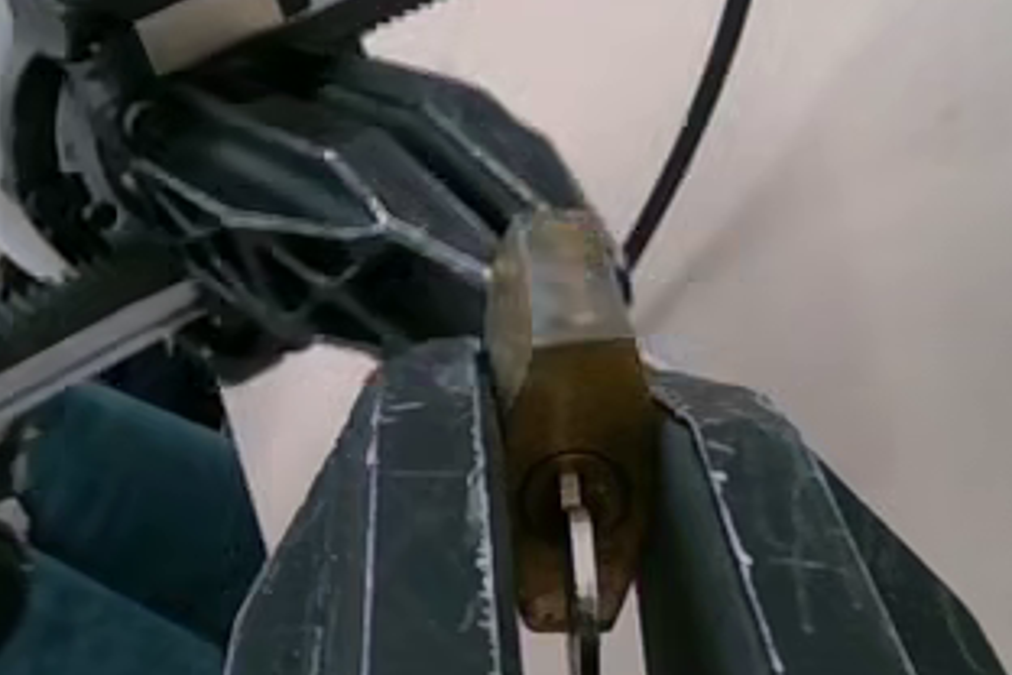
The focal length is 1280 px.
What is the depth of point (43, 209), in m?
0.179
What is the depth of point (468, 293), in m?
0.119
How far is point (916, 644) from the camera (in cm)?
6.7
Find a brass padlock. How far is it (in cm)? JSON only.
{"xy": [569, 455], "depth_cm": 8.9}
